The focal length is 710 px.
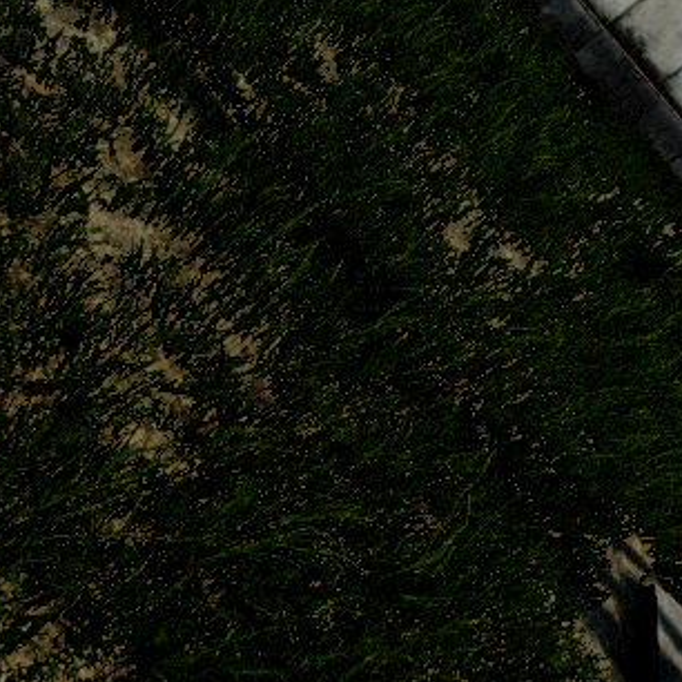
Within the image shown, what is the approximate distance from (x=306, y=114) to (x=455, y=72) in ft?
7.91

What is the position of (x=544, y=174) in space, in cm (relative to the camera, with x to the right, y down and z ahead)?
(235, -192, 800)

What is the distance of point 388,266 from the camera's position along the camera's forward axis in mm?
5220

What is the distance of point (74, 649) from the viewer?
286 cm

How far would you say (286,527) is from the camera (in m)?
3.38

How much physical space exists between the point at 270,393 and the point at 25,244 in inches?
59.3

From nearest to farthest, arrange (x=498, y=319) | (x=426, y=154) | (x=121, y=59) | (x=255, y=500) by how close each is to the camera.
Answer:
(x=255, y=500)
(x=121, y=59)
(x=498, y=319)
(x=426, y=154)

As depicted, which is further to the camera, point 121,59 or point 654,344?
point 654,344

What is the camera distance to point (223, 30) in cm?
516

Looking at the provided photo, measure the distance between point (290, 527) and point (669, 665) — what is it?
3.33 meters

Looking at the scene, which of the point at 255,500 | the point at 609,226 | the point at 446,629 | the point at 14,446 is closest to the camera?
the point at 14,446

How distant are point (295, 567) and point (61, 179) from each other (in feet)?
7.87

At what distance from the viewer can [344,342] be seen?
14.8 feet

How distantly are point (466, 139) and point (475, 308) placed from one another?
6.54 feet

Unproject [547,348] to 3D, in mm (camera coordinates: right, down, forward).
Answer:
(1800, 53, 6155)

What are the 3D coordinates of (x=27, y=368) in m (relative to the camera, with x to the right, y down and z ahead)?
(-1.40, 0.12, 3.26)

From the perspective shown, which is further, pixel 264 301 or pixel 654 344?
pixel 654 344

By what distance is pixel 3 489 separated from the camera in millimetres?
2730

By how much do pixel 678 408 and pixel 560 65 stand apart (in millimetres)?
5870

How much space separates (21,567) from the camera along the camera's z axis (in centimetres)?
282

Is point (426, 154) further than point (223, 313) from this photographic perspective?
Yes

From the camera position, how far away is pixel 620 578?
5630 millimetres

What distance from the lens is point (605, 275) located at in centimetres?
729
